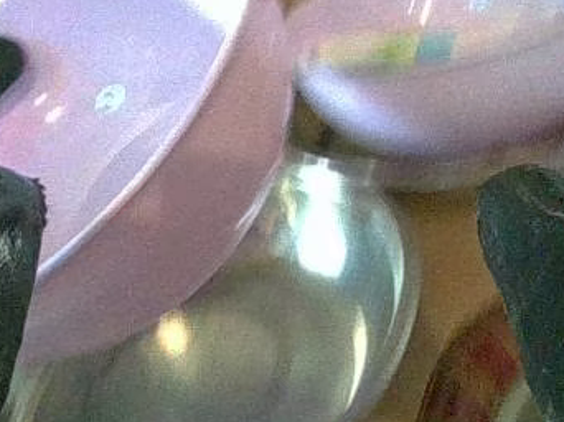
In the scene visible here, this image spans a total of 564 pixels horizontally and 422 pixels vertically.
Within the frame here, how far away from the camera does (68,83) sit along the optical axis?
24.2 centimetres

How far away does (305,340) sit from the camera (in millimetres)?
221

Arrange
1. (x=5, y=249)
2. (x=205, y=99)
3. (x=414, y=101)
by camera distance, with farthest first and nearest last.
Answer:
(x=414, y=101), (x=205, y=99), (x=5, y=249)

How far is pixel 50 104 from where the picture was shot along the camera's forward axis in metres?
0.239

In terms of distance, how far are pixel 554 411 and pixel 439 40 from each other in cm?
23.5

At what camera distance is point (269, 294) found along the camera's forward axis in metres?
0.244

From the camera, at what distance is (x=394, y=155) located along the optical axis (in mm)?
245

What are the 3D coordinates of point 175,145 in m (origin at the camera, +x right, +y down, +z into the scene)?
(-0.021, -0.013, 0.128)

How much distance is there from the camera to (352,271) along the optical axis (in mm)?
231

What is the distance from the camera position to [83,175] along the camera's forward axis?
0.231 meters

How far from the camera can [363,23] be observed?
309 mm

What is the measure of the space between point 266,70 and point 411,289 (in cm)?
8.9

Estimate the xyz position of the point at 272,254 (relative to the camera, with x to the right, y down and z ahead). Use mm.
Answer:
(-4, 16, 256)

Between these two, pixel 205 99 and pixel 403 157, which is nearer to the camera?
pixel 205 99

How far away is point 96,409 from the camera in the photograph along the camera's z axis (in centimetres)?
23.3

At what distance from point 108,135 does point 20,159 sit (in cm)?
3.2

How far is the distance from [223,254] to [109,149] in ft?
0.312

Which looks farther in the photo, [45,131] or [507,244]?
[45,131]

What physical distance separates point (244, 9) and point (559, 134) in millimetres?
138

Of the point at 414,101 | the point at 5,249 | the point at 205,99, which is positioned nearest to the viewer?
the point at 5,249

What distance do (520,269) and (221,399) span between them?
5.62 inches

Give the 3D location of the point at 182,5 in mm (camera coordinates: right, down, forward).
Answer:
(-35, -72, 225)

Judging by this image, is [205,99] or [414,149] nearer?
[205,99]
